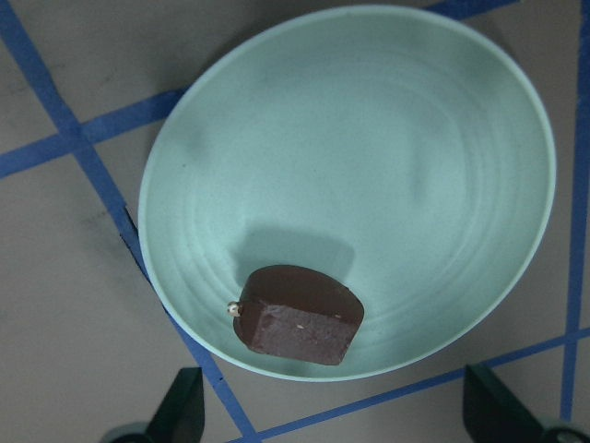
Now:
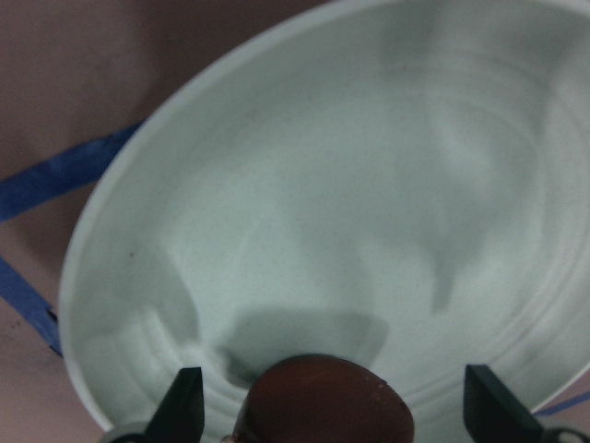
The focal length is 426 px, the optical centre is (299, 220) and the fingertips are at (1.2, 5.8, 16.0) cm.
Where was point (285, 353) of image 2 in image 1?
[277, 262]
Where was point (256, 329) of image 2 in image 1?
[258, 239]
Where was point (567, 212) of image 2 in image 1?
[481, 173]
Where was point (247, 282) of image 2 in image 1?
[254, 200]
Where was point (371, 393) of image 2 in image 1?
[334, 289]
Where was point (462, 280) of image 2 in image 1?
[407, 219]
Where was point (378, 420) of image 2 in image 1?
[337, 302]
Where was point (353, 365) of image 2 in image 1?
[326, 276]
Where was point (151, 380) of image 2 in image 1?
[184, 265]
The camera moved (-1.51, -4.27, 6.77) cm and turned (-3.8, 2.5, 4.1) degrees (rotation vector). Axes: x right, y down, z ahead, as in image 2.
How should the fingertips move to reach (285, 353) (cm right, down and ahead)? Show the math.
Same point in image 1: (277, 262)
Lens distortion: small
Without the rotation = (277, 262) rotated by (3.8, -2.5, -4.1) degrees = (261, 236)
Parallax in y = 236 - 353 = -117 px
Pixels from centre = 236 - 220 = 16 px
Depth = (focal length * move down - pixels from centre * move ahead) / parallax = (426 * (-4.27) - 16 * 6.77) / (-117) = (-1819.02 - 108.32) / (-117) = -1927.34 / (-117) = 16.5 cm
Right of the camera = (x - centre x) * depth / focal length = (285 - 299) * 16.5 / 426 = -0.5 cm
Down from the camera = (y - centre y) * depth / focal length = (353 - 220) * 16.5 / 426 = 5.2 cm
Offset = (right, down, depth) - fingertips = (-0.5, 5.2, 16.5) - (1.2, 5.8, 16.0) = (-1.7, -0.6, 0.5) cm
Between the fingers? maybe
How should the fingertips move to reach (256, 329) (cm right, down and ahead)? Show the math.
Same point in image 1: (258, 239)
Lens distortion: small
Without the rotation = (258, 239) rotated by (3.8, -2.5, -4.1) degrees = (240, 214)
Parallax in y = 214 - 329 = -115 px
Pixels from centre = 214 - 220 = -6 px
Depth = (focal length * move down - pixels from centre * move ahead) / parallax = (426 * (-4.27) - (-6) * 6.77) / (-115) = (-1819.02 - (-40.62)) / (-115) = -1778.4 / (-115) = 15.5 cm
Right of the camera = (x - centre x) * depth / focal length = (256 - 299) * 15.5 / 426 = -1.6 cm
Down from the camera = (y - centre y) * depth / focal length = (329 - 220) * 15.5 / 426 = 4.0 cm
Offset = (right, down, depth) - fingertips = (-1.6, 4.0, 15.5) - (1.2, 5.8, 16.0) = (-2.8, -1.8, -0.5) cm
Between the fingers? no
